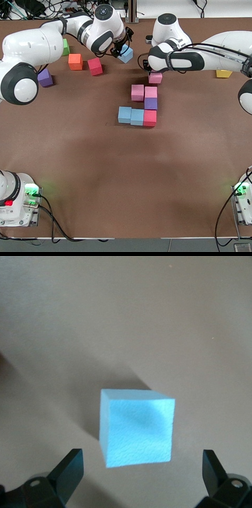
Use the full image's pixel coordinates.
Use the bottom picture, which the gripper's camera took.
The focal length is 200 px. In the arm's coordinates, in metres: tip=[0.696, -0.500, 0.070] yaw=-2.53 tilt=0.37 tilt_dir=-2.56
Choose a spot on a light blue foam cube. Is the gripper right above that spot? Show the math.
Light blue foam cube: pixel (137, 426)
Going straight down, the gripper lands at: (137, 454)
Offset right in the picture ~ -0.001 m
Offset up in the picture ~ 0.025 m
Picture right, in the arm's axes = (cos(yaw), sin(yaw)) = (cos(-2.53), sin(-2.53)) = (-0.819, -0.574)
Picture up, in the arm's axes = (-sin(yaw), cos(yaw)) = (0.574, -0.819)
Move = offset right * picture right + offset up * picture up = -0.001 * (-0.819, -0.574) + 0.025 * (0.574, -0.819) = (0.015, -0.020) m
New position = tip + move = (0.696, -0.500) + (0.015, -0.020) = (0.711, -0.520) m
Distance to move = sqrt(0.015**2 + (-0.020)**2) = 0.025 m
Lined up (within 0.02 m)? 0.025 >= 0.02, so no
